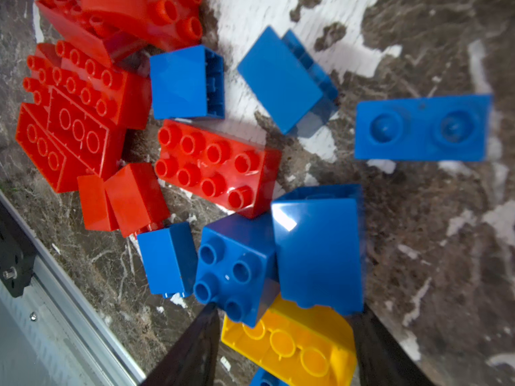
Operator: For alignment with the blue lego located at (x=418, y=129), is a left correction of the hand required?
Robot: Nope.
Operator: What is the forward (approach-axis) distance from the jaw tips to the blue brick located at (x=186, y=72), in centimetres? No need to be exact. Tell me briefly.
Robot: Close to 7 centimeters.
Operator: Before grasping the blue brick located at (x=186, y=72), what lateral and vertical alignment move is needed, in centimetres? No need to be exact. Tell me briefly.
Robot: Approximately 5 centimeters left and 8 centimeters up.
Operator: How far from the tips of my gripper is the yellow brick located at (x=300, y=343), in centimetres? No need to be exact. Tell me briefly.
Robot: It's 2 centimeters.
